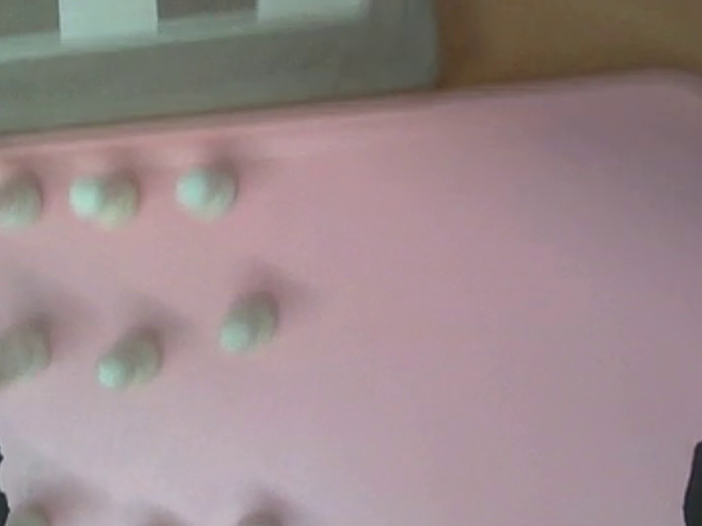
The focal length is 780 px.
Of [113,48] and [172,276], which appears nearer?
[113,48]

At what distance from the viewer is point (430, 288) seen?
246 mm

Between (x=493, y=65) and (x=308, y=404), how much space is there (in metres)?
0.12

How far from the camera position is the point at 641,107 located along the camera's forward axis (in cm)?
23.4

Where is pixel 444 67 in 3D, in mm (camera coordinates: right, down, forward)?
(30, -63, 246)

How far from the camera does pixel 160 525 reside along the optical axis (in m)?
0.25

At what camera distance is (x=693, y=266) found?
242 mm

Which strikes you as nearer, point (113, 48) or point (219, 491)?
point (113, 48)

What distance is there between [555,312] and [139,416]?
0.14 m

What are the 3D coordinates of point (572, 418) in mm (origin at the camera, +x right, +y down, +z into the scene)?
(68, 48, 245)

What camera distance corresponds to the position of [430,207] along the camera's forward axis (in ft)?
0.80

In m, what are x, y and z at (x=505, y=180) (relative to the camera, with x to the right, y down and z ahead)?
(0.049, -0.026, 0.244)

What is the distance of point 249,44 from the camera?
0.23 m

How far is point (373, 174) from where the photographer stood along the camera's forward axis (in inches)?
9.67

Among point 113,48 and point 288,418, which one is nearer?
point 113,48

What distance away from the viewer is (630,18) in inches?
9.53

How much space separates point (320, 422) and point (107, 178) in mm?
103

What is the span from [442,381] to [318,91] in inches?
3.85

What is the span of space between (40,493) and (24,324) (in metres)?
0.06

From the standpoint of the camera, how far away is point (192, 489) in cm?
25.2
